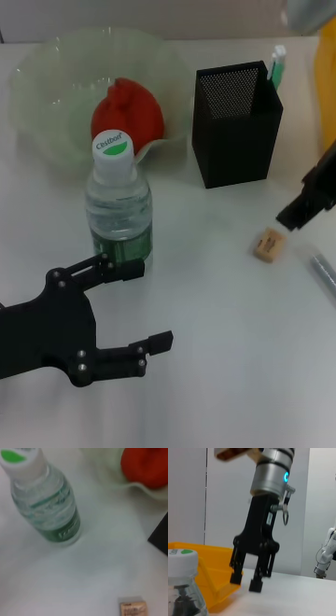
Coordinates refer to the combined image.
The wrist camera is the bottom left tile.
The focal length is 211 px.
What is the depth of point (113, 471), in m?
0.334
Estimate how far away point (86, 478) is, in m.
0.347
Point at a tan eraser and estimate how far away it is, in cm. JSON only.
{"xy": [133, 608], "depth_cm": 26.7}
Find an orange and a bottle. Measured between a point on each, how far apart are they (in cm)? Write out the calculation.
Orange: pixel (152, 465), depth ≈ 29.2 cm
Bottle: pixel (45, 507), depth ≈ 19.6 cm
Gap in the image plane ≈ 14.4 cm
Depth gap = 29.2 - 19.6 = 9.6 cm
Total distance = √(gap in the image plane² + depth gap²) = √(14.4² + 9.6²) = 17.3 cm
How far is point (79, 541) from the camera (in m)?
0.312
